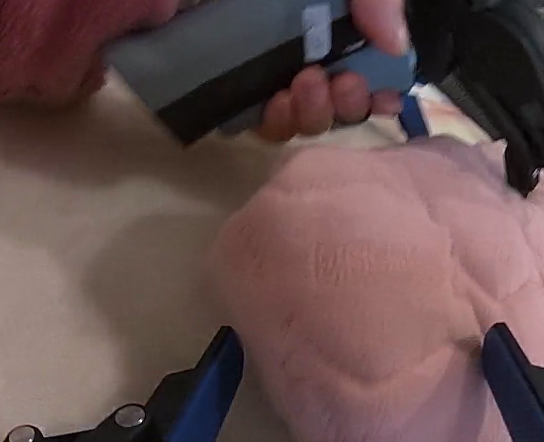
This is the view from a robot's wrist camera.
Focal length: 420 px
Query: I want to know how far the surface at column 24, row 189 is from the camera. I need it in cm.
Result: Estimated at 13.1 centimetres.
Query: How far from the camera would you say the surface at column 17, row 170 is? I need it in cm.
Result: Looks like 13.3 centimetres.
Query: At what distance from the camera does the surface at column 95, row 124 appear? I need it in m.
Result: Somewhere near 0.162 metres.
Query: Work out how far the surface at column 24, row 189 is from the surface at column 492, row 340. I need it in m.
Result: 0.157 metres or so.
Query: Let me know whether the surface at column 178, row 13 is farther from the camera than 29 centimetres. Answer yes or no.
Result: no
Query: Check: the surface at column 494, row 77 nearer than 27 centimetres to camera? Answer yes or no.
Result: yes
